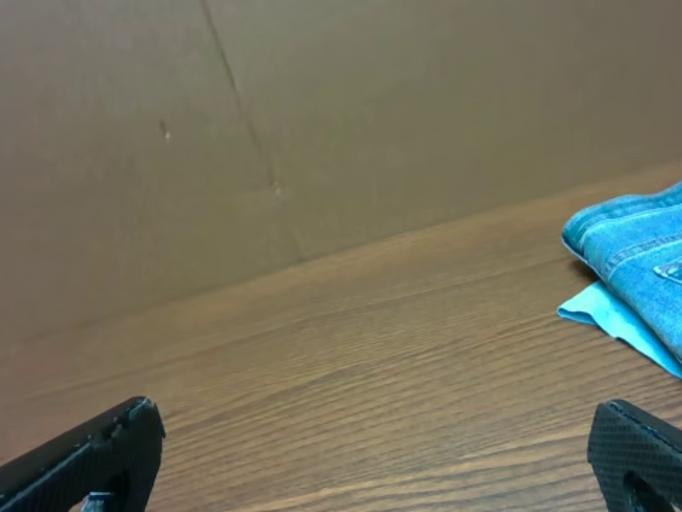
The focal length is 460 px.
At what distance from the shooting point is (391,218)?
61.7 centimetres

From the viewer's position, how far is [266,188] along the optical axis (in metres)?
0.602

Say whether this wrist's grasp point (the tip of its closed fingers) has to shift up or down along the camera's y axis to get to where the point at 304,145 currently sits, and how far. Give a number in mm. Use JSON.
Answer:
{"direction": "up", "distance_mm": 171}

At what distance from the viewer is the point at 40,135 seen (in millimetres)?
574

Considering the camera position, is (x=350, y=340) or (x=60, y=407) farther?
(x=60, y=407)

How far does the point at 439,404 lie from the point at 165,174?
1.459ft

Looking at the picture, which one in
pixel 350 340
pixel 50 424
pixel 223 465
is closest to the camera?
pixel 223 465

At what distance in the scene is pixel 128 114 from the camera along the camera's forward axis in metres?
0.562

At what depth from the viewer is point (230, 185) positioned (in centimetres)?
60.1

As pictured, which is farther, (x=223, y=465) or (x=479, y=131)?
(x=479, y=131)

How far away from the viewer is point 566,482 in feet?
0.822

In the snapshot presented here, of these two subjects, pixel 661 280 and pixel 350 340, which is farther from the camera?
pixel 350 340

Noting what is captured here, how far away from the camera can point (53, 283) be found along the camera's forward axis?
66.8cm

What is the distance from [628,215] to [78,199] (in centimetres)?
62.6

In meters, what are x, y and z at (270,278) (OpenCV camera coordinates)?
(-0.094, 0.030, 0.637)

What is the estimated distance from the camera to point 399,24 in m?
0.518

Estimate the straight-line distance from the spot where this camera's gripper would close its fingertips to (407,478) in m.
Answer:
0.225

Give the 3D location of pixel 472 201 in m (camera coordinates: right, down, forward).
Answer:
(0.177, -0.073, 0.605)

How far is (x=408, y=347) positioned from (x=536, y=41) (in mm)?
391

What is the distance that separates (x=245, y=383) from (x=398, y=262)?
22.5 centimetres

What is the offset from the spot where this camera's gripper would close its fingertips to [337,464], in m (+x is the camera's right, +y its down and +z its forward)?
(-0.009, 0.110, 0.225)

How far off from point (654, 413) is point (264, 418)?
283 mm

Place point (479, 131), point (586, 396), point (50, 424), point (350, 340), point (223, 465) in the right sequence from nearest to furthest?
point (586, 396) → point (223, 465) → point (350, 340) → point (50, 424) → point (479, 131)

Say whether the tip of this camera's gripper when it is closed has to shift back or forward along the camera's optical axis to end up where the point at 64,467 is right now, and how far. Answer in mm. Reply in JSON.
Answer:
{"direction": "back", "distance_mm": 24}

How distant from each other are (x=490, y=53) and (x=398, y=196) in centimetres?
20.4

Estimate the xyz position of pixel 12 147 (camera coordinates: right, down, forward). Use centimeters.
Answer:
(-39.5, -13.1, 58.1)

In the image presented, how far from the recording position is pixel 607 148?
571 mm
